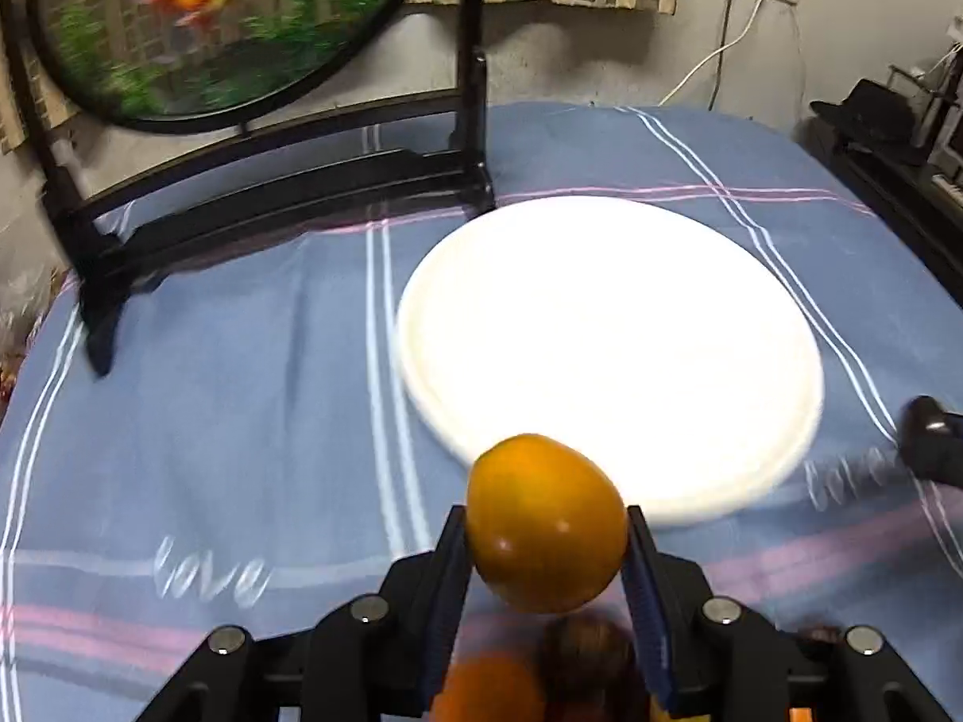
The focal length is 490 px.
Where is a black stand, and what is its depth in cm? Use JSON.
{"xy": [223, 227], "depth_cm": 31.1}
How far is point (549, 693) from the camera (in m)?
0.175
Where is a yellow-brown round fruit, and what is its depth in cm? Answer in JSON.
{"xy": [545, 521], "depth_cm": 9.8}
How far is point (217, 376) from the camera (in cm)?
26.5
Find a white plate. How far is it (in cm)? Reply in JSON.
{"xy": [612, 327], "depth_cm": 31.1}
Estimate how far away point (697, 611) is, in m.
0.075
